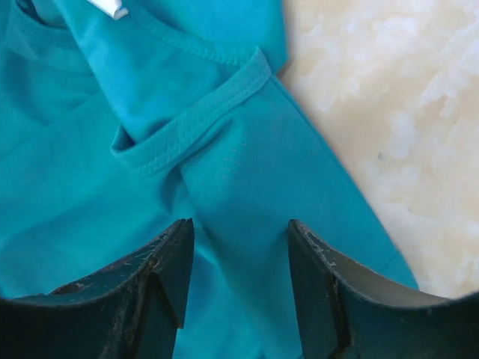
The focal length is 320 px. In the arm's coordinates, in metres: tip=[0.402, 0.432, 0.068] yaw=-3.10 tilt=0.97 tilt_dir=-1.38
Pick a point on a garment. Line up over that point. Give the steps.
Garment: at (53, 197)
Where the gripper would land: (242, 225)
Offset right in the picture ≈ -0.134 m
Offset up in the picture ≈ 0.015 m
Picture right, in the arm's axes = (cos(yaw), sin(yaw)) = (cos(-3.10), sin(-3.10)) = (-0.999, -0.042)
Picture up, in the arm's axes = (-sin(yaw), cos(yaw)) = (0.042, -0.999)
Move = offset right × picture right + offset up × picture up = -0.134 × (-0.999, -0.042) + 0.015 × (0.042, -0.999) = (0.134, -0.009) m
Goal = tip + move = (0.402, 0.432) + (0.134, -0.009) = (0.536, 0.423) m
Distance to move = √(0.134² + (-0.009)²) = 0.134 m
Lined up to begin with (within 0.02 m)? 0.134 ≥ 0.02, so no
